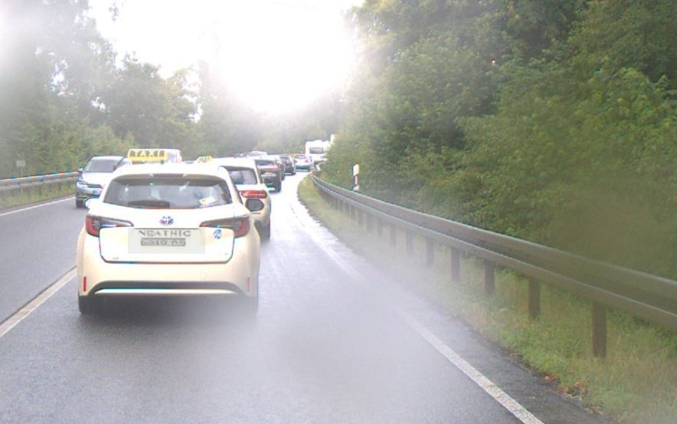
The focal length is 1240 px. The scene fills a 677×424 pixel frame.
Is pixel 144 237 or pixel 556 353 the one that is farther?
pixel 144 237

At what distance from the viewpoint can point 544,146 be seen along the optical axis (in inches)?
775

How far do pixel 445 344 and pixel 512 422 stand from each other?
119 inches

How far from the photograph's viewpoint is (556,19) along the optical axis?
29.8m

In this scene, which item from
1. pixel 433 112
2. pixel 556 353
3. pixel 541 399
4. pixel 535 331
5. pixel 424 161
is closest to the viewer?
pixel 541 399

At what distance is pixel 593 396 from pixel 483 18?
20472 mm

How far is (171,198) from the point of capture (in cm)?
1191

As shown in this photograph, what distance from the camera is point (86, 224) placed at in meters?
11.6

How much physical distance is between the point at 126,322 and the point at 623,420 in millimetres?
5339

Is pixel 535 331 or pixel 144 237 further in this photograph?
pixel 144 237

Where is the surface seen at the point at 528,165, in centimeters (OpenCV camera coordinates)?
(270, -63, 1794)

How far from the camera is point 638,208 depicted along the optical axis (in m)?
13.7

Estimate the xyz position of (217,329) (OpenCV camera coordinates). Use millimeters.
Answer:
(-1093, 1003, 11082)

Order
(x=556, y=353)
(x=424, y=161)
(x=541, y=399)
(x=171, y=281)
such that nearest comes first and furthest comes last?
(x=541, y=399)
(x=556, y=353)
(x=171, y=281)
(x=424, y=161)

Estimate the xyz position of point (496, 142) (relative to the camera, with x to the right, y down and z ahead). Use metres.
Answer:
(2.68, -1.13, 21.35)

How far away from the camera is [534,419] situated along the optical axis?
24.6 ft

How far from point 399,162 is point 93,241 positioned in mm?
19529

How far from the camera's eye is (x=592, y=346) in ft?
33.2

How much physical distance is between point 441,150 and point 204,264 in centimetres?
1827

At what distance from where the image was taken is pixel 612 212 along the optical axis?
45.2ft

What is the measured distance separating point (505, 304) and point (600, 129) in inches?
142

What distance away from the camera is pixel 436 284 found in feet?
45.9
